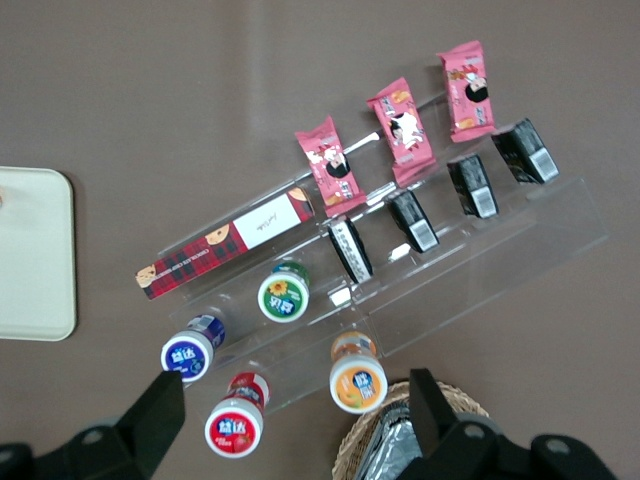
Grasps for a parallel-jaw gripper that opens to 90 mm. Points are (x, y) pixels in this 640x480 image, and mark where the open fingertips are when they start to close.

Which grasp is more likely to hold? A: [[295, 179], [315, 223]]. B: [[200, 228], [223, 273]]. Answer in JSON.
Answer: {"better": "B", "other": "off_balance"}

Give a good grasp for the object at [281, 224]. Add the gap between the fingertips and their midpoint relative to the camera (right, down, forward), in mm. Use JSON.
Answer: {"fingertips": [[218, 221], [240, 262]], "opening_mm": 61, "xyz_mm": [-123, 2, 500]}

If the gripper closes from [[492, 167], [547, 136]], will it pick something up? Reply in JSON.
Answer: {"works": true}

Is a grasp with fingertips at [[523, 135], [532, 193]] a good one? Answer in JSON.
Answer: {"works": false, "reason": "finger_hits_object"}

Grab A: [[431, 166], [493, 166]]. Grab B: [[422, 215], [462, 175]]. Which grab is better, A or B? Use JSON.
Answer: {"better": "A", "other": "finger_hits_object"}

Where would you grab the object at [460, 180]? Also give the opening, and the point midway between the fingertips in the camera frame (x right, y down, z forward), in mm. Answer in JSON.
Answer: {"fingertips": [[443, 211], [494, 159]], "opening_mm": 84, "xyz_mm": [171, -65, 455]}

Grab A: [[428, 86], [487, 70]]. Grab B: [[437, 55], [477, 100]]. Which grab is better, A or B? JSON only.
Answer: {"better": "A", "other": "finger_hits_object"}

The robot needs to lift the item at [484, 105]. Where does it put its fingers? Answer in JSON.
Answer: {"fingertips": [[433, 115], [489, 79]]}

